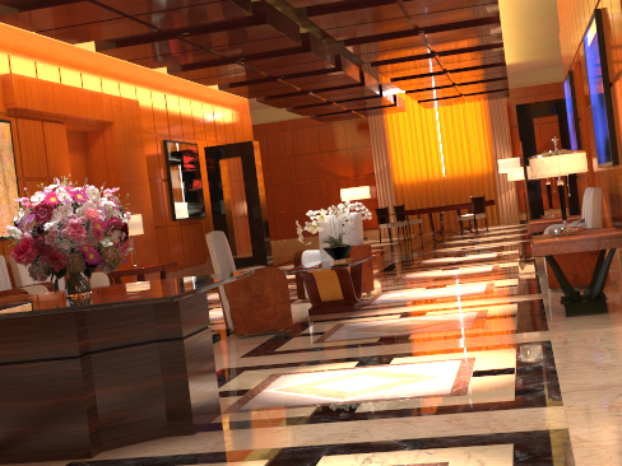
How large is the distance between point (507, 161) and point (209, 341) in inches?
415

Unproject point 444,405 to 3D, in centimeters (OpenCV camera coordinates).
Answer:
(67, 87, 575)

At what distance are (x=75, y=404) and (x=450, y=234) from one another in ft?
77.3

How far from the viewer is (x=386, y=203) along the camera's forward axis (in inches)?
1286

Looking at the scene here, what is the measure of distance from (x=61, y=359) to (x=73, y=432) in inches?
13.9

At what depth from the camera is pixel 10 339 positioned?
5.41 meters

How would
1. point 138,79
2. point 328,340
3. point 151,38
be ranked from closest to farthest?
point 328,340
point 151,38
point 138,79

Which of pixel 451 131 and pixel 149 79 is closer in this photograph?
pixel 149 79

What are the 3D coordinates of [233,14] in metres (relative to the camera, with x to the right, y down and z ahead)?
(-0.85, -2.40, 12.33)

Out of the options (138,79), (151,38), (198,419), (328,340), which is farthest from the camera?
(138,79)

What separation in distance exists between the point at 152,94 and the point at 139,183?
7.60 ft

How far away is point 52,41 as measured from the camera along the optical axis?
50.8 ft

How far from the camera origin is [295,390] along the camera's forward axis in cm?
675

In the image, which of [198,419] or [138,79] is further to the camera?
[138,79]

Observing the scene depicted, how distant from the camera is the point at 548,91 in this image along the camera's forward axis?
31.9 metres

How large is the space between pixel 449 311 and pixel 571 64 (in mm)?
7471

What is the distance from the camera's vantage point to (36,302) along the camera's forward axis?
589 cm

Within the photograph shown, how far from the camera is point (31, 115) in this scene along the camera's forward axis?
47.3 ft

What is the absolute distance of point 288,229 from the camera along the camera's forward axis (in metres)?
33.4

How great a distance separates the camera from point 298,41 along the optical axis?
15172mm

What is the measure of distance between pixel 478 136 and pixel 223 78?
1560 centimetres

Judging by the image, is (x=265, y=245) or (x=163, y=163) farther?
(x=265, y=245)

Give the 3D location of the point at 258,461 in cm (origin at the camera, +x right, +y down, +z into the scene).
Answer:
(-23, 99, 491)
